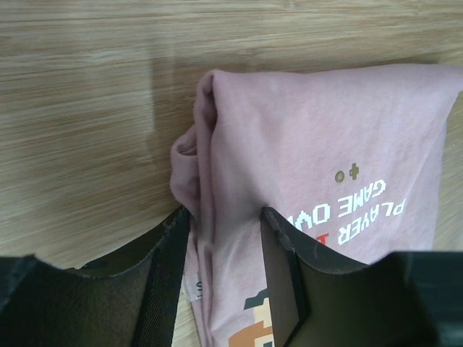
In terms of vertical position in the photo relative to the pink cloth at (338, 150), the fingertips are further down.
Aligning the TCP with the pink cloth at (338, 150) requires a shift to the right.
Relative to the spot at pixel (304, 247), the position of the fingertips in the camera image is higher.
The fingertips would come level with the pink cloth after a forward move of 35 mm.
